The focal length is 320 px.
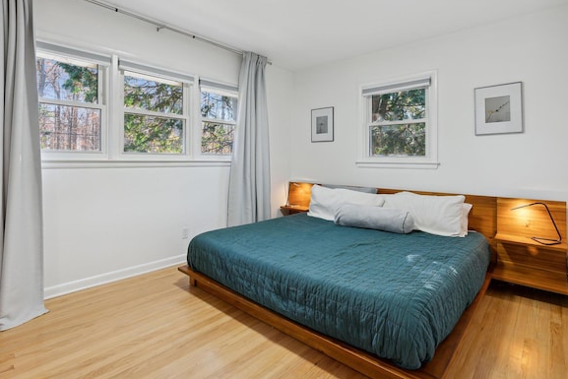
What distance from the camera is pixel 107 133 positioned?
281cm

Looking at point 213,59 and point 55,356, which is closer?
point 55,356

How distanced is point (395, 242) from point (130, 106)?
270 cm

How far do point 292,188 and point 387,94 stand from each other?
1.72 meters

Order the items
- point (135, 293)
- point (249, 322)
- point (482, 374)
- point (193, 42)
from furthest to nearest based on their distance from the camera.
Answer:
point (193, 42) > point (135, 293) > point (249, 322) > point (482, 374)

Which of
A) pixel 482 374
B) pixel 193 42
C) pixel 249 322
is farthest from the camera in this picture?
pixel 193 42

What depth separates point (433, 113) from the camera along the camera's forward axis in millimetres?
3362

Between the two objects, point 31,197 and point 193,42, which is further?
point 193,42

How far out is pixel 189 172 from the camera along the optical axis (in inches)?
135

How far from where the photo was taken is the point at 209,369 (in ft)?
5.52

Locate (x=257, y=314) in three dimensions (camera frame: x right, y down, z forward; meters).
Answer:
(-0.18, 0.84, 2.14)

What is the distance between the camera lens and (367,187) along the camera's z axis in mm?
3820

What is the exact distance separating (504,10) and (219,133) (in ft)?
9.75

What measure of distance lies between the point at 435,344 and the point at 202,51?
11.0 feet

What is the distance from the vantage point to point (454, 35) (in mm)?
3216

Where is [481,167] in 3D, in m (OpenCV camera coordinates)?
(1.88, -0.21, 3.09)

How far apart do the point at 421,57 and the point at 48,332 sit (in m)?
4.03

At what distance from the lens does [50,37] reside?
240 cm

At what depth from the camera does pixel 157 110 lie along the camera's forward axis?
3.22 metres

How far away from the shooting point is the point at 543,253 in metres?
2.57

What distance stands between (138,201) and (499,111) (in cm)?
346

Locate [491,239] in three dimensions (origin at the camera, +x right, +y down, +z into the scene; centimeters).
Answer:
(188, 46, 296)

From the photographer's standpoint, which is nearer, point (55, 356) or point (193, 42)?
point (55, 356)
